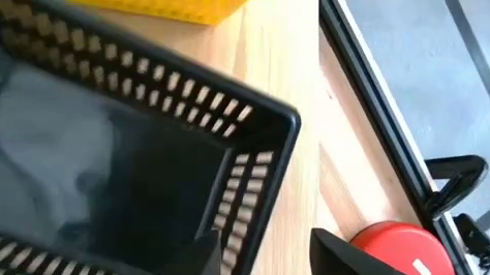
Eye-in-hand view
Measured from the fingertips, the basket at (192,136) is 127 millimetres away.
